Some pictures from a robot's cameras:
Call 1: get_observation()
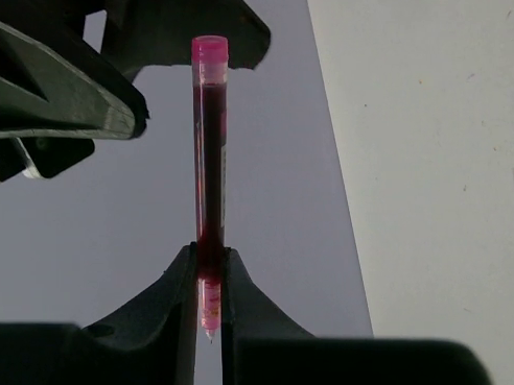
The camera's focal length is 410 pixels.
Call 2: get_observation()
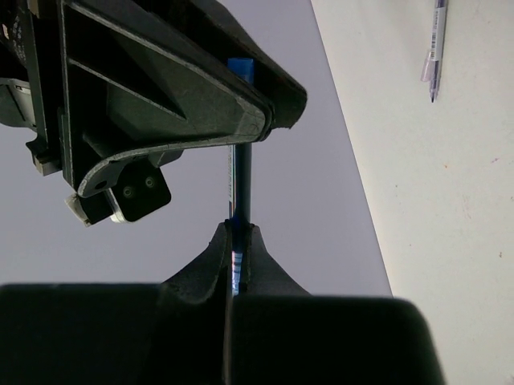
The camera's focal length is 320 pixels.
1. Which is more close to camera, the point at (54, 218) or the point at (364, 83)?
The point at (364, 83), it seems.
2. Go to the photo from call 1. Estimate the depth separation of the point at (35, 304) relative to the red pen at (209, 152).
It's 0.543 meters deeper.
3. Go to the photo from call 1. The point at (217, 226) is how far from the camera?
Depth: 0.134 meters.
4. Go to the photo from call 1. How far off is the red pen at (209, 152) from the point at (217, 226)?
Roughly 0.027 meters.
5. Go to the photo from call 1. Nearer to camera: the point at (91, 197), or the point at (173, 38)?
The nearer one is the point at (173, 38).
